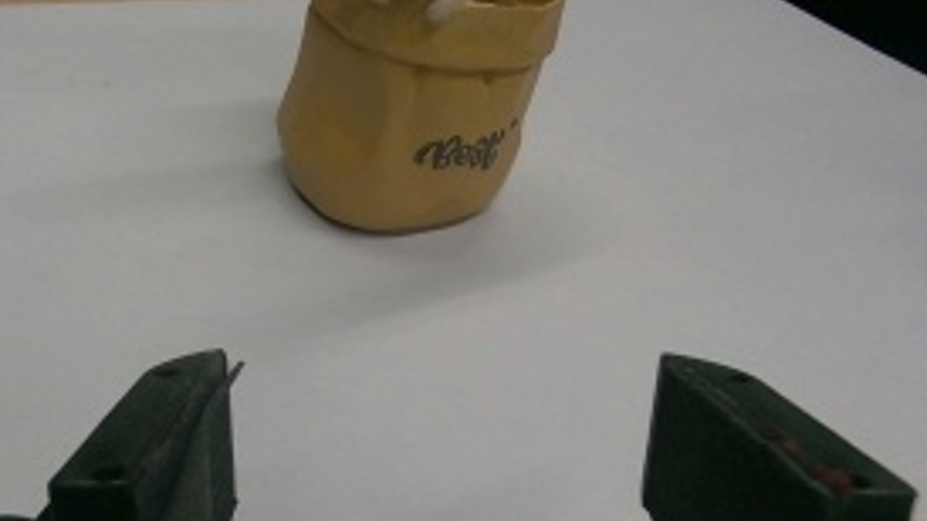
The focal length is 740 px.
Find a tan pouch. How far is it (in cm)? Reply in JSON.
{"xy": [411, 89], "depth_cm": 21.3}
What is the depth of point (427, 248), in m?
0.253
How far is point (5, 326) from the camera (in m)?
0.191
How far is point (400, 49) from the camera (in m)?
0.205
